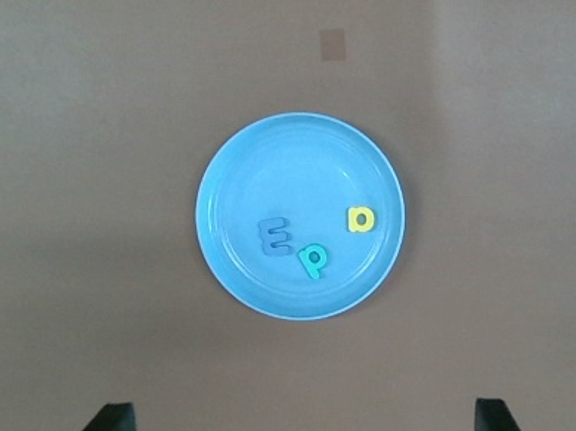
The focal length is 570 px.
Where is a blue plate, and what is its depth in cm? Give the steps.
Position in the image: (299, 204)
Edges: (195, 216), (403, 216)
Size in the image = 403 - 195 = 208 px
Actual size ~ 19.7 cm
Distance = focal length * actual size / size in the image = 570 * 19.7 / 208 = 54.0 cm
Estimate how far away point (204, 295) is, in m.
0.572
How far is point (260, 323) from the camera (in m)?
0.573
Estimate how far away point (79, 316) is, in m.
0.576
